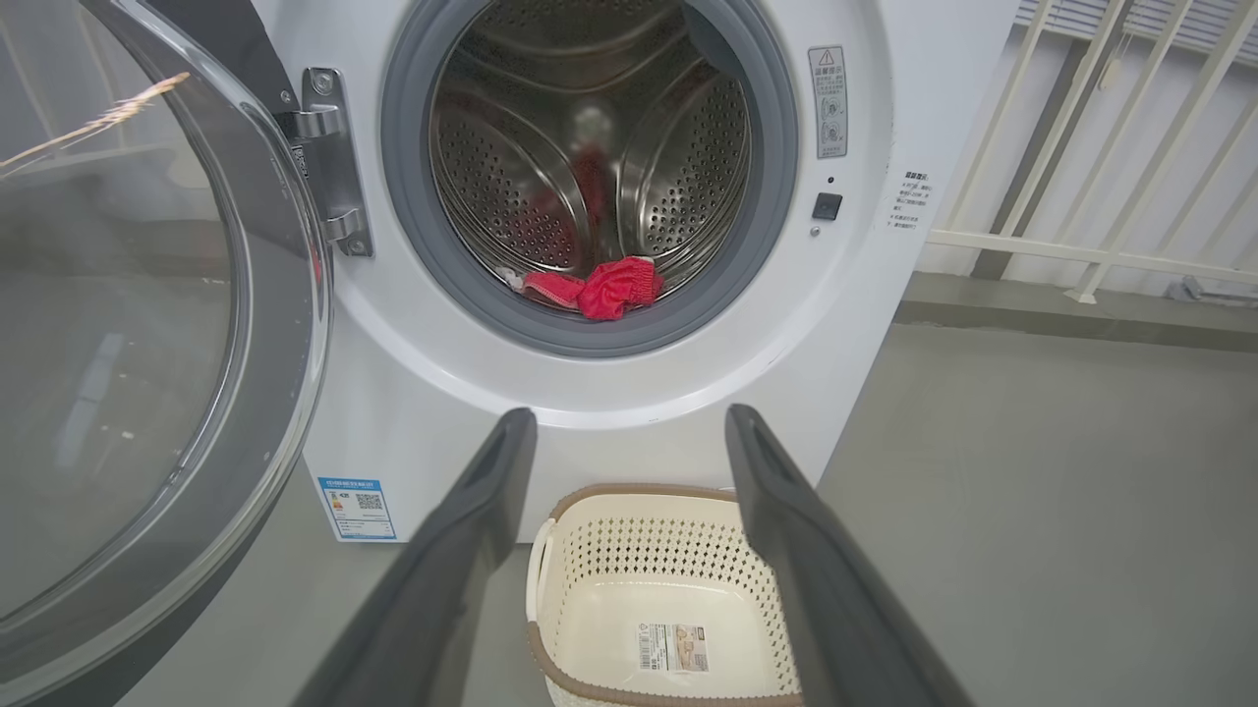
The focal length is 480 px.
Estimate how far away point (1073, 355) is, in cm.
135.9
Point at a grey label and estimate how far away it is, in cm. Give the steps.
Position in the image: (823, 55)
Edges: (825, 47), (835, 157)
Size in pixels = sqrt((835 - 825)^2 + (157 - 47)^2) = 110 px
Physical size: about 8.2 cm
Distance = focal length * physical size / size in pixels = 480 * 8.2 / 110 = 35.8 cm
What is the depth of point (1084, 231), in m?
1.449
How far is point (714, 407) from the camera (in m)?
0.515
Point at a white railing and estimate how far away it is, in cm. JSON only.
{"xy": [1107, 256], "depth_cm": 145.7}
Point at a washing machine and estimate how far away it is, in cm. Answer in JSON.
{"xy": [347, 153], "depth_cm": 36.4}
